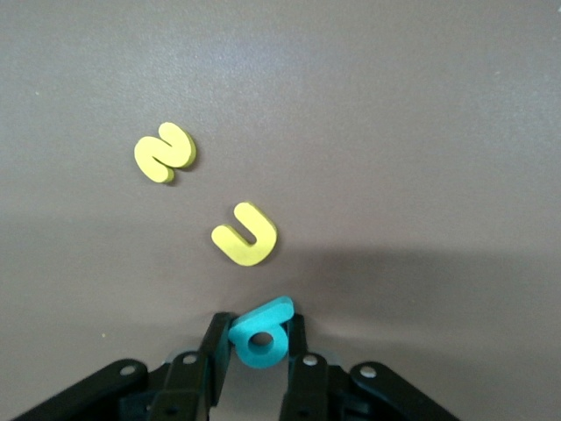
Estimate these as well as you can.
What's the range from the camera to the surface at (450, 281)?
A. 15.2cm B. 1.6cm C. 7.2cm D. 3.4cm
A.
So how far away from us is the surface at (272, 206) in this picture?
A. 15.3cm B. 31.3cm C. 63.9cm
A.
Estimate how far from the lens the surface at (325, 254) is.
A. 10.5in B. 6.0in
B.
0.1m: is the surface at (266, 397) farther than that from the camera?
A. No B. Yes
B.
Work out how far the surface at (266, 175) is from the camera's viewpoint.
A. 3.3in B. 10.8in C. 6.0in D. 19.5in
C.
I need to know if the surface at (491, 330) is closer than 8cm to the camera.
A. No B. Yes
A.
